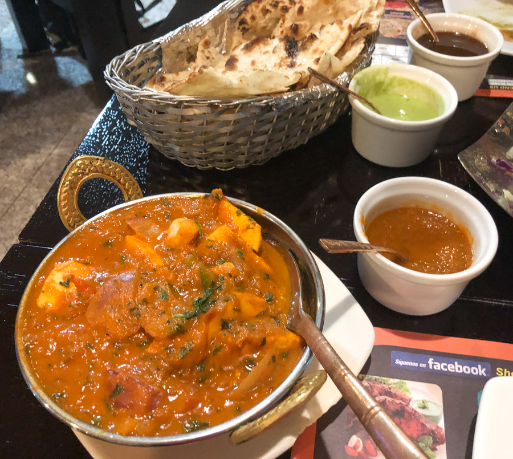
Depth-wise, the spoon in green chutney at (343, 88) or the paneer cube at (62, 284): which comes first?
(A) the paneer cube (B) the spoon in green chutney
Answer: (A)
Depth-wise, the curry dish at (161, 317) or the spot at pixel (220, 47): which comes first?
(A) the spot at pixel (220, 47) (B) the curry dish at (161, 317)
Answer: (B)
Depth-wise, the spot at pixel (444, 220) or the spot at pixel (80, 352): which comes first?
(A) the spot at pixel (80, 352) (B) the spot at pixel (444, 220)
Answer: (A)
At what distance from the camera does the spoon in orange sauce at (356, 248) appear?
(A) 124mm (B) 188mm (C) 286mm
Answer: (C)
Measure how far the spoon in orange sauce at (356, 248) and the white ceramic cup at (408, 280) are from each other.
(A) 123mm (B) 34mm (C) 18mm (D) 65mm
Answer: (B)
Not the pixel distance, the real one: how far is the spoon in green chutney at (343, 88) from the paneer cube at (62, 284)?
(A) 223mm (B) 330mm
Answer: (A)
Can you measure the curry dish at (161, 317) to the spot at pixel (220, 47)?
(A) 136mm (B) 96mm (C) 193mm (D) 274mm
Answer: (D)
What's the range from the camera to the white ceramic cup at (408, 280)?
(A) 290mm (B) 173mm
Answer: (A)
